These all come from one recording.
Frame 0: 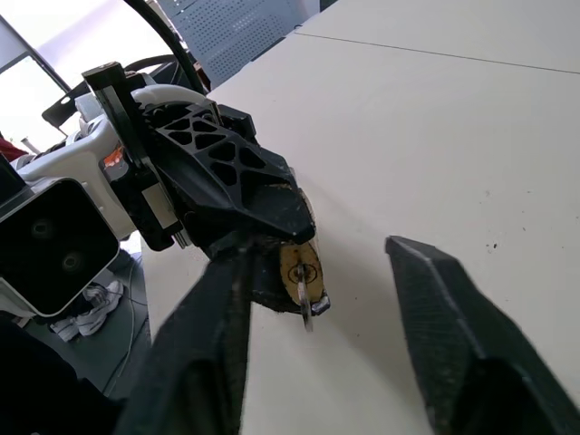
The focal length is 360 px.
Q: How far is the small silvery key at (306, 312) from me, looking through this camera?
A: Approx. 4 inches.
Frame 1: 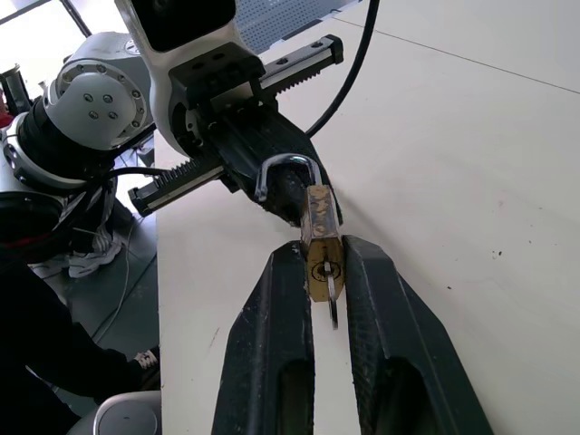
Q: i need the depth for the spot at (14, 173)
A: Approx. 10 inches.
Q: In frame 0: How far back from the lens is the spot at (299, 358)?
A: Approx. 8 inches.
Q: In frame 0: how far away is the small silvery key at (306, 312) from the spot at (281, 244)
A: Approx. 1 inch.
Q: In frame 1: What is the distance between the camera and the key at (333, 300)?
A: Approx. 4 inches.
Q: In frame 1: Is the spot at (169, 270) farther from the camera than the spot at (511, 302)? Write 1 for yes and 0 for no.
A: 1
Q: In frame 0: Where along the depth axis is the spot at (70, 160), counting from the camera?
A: Approx. 5 inches.
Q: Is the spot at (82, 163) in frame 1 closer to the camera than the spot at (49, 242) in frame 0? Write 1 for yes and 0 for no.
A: 0
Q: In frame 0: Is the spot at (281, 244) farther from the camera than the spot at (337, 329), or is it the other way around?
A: The spot at (337, 329).
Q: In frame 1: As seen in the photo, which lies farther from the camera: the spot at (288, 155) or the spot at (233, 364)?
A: The spot at (288, 155).
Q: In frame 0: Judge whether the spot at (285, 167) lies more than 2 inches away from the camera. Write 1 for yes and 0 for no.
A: 1
